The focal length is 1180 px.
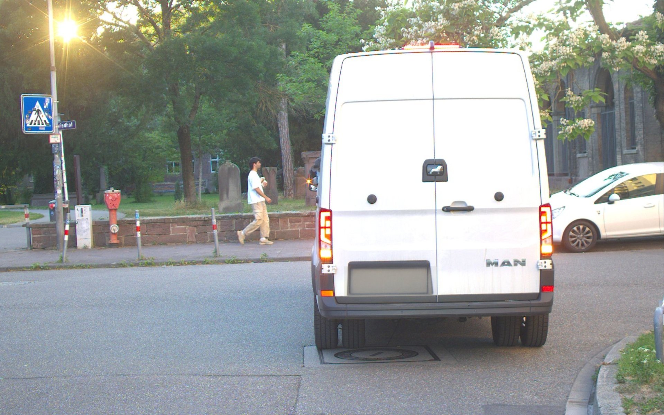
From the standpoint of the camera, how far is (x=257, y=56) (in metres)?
40.7

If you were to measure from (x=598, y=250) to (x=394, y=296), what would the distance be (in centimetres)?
1319

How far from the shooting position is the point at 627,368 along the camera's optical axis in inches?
344

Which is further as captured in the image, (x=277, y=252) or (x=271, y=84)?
(x=271, y=84)

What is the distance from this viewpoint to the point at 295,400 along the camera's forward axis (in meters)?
8.36

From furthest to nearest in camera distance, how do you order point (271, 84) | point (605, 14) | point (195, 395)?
point (271, 84) → point (605, 14) → point (195, 395)

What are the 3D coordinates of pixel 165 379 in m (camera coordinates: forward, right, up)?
(9.18, -1.27, -1.35)

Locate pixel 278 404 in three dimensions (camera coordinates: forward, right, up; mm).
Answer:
(8239, -356, -1389)

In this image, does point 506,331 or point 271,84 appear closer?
point 506,331

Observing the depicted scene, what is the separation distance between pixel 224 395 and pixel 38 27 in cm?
3435

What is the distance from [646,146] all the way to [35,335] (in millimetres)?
33211

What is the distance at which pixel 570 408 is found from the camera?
26.6 ft

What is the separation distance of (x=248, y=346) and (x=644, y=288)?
6562 millimetres

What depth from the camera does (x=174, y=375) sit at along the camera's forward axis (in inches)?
366

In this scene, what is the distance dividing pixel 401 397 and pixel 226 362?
2035 mm

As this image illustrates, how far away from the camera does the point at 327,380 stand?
29.9ft

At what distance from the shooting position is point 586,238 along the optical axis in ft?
71.2

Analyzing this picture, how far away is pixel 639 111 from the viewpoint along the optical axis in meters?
42.1

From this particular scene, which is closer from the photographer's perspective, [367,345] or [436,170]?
[436,170]

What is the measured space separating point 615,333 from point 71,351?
520cm

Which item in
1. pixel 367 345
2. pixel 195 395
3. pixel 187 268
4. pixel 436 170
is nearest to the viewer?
pixel 195 395

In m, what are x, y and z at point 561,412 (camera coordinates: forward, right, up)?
(7.88, 1.54, -1.38)

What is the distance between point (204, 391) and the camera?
28.3 feet
